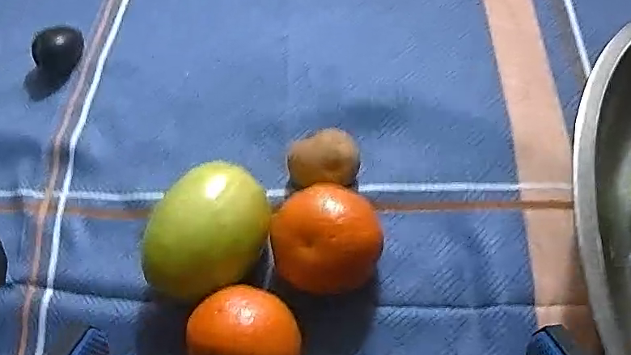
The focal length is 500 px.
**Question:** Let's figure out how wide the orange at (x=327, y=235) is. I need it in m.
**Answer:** I'd say 0.036 metres.

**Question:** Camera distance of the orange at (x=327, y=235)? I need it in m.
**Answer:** The depth is 0.152 metres.

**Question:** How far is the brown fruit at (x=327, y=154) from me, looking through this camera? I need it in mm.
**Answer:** Depth: 174 millimetres.

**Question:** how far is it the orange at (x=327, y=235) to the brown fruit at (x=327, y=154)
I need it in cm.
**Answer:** Close to 3.5 centimetres.

